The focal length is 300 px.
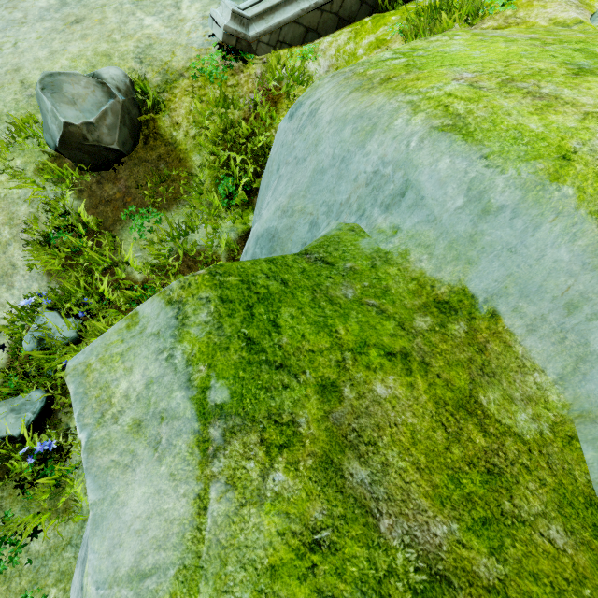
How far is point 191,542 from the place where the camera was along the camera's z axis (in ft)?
4.06

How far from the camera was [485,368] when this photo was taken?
1.52 metres

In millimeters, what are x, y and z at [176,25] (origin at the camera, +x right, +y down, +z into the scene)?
(-2051, -4563, 4992)

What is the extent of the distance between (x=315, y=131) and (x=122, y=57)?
4372mm

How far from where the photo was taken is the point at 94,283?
4266mm

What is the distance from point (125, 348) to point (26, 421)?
2.68 metres

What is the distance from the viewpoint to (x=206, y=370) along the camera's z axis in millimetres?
1564

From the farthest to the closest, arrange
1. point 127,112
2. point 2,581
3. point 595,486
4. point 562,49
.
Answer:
point 127,112 → point 2,581 → point 562,49 → point 595,486

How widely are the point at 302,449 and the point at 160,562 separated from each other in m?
0.75

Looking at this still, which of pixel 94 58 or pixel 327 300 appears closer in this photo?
pixel 327 300

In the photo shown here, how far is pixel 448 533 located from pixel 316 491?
1.69 ft

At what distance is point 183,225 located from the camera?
15.1 feet

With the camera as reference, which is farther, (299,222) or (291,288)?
(299,222)

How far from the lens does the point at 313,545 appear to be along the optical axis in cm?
115

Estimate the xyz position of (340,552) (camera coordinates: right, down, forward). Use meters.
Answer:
(0.16, 0.96, 1.13)

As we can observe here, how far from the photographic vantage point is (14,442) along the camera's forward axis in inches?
129

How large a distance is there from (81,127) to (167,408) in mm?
3905

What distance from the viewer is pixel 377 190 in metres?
2.04

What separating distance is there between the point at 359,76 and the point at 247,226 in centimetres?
255

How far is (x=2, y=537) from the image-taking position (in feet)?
9.86

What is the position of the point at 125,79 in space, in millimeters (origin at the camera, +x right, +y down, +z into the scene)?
(-2387, -3017, 4117)

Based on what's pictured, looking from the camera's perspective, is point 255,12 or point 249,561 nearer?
point 249,561

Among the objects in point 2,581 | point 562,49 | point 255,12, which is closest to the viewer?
point 562,49
